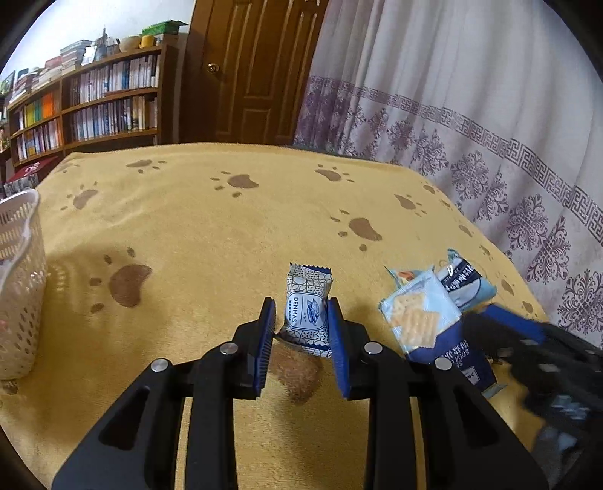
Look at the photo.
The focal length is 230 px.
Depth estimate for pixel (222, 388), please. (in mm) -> 59 millimeters.
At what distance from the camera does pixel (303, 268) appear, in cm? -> 12.9 centimeters.
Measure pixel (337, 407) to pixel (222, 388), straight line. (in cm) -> 9.4 centimeters.
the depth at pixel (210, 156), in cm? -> 33.8 centimeters.
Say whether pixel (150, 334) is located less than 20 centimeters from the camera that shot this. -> Yes.
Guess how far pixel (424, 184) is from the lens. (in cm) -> 44.7 centimeters.
